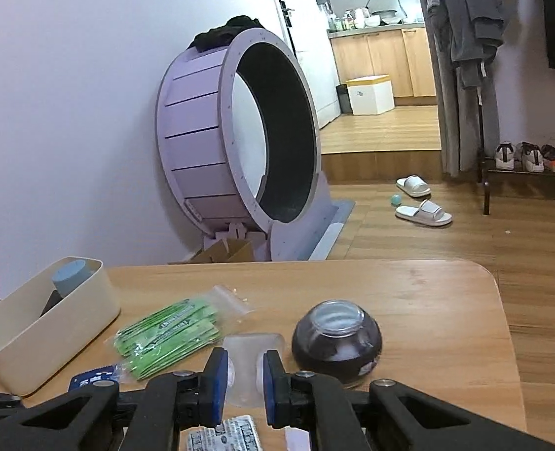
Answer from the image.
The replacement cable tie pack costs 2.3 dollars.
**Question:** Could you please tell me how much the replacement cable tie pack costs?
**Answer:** 2.3 dollars

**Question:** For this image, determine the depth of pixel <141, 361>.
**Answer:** 12.7in.

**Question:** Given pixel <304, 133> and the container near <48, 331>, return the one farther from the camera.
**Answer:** Pixel <304, 133>.

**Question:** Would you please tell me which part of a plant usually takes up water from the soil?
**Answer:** The roots

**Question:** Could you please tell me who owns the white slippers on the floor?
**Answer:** I'm sorry, but the photo can't show who owns them.

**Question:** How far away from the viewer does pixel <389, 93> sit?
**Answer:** 117.7in.

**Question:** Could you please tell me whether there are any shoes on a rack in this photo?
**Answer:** Yes, on the right.

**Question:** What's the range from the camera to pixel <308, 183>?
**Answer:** 65.2in.

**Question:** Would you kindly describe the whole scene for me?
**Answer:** A wooden table holds a cream bin, a clear bag with green contents, and a dark round object with a shiny top, with black gripper fingers at the bottom edge. Behind it, a large purple ring-shaped wheel stands against a pale wall. Further back are a wooden floor with slippers, a raised area with cabinets, and hanging clothes.

